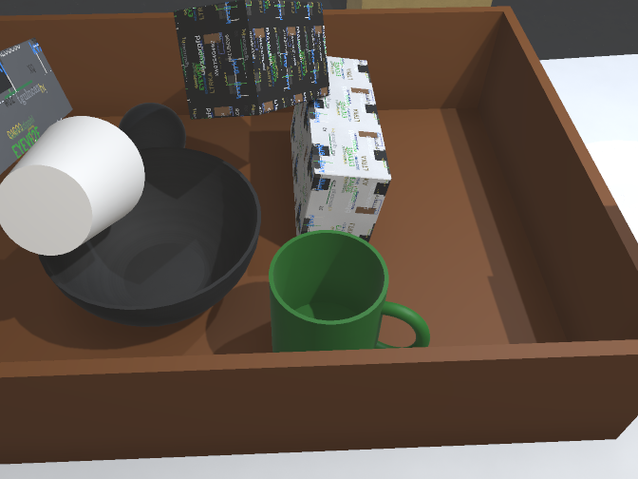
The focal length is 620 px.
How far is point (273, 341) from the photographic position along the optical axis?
46.9cm

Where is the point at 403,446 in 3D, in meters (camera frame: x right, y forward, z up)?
(0.061, 0.445, -0.147)

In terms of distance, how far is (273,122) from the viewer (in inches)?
26.99

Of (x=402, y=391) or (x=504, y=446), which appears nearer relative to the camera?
(x=402, y=391)

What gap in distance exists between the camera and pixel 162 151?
0.54m

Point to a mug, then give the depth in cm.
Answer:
(332,292), 51.0 cm

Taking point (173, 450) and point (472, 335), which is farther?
point (472, 335)

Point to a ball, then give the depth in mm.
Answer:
(153, 126), 581 mm

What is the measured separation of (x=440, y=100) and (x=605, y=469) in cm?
41.4

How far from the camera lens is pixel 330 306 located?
0.52m

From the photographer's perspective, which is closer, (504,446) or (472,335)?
(504,446)

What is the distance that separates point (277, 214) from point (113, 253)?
15.5cm

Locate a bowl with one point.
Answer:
[166,243]

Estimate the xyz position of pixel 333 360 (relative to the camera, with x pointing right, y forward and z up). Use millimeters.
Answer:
(8, 356, -69)

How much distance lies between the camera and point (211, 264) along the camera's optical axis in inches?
21.34

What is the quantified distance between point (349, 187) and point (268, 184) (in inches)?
5.58

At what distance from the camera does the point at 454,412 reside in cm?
40.9

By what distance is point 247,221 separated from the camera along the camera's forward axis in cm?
52.6

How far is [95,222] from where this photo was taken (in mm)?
407

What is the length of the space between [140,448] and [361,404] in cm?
15.7
